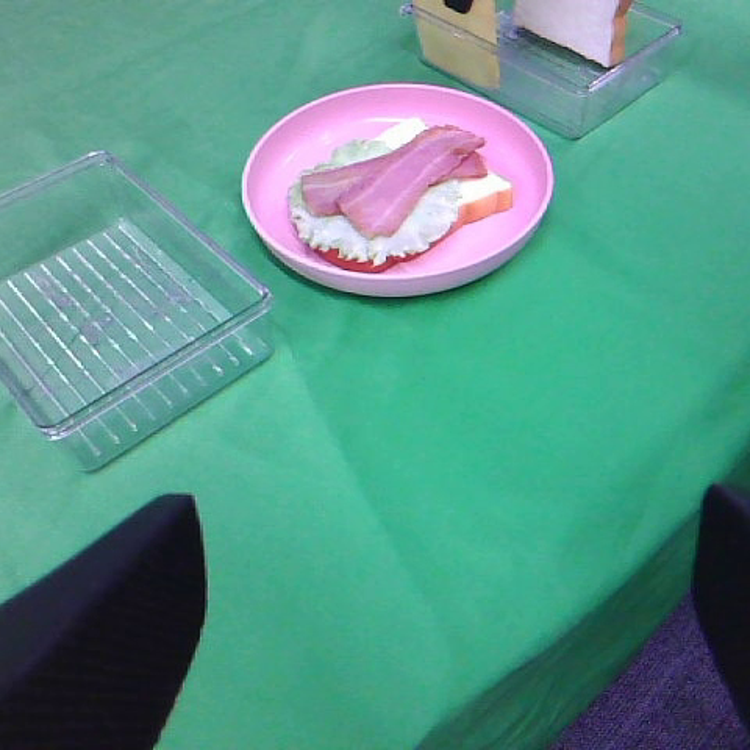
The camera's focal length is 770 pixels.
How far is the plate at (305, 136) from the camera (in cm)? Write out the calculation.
Physical span ≈ 20.7 cm
Opposite edges: (242, 189), (552, 189)
Apparent span = 552 - 242 = 310 px
Distance from the camera = focal length · physical span / apparent span = 770 · 20.7 / 310 = 51.4 cm
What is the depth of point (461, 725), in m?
0.351
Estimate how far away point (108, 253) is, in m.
0.518
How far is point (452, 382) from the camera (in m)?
0.449
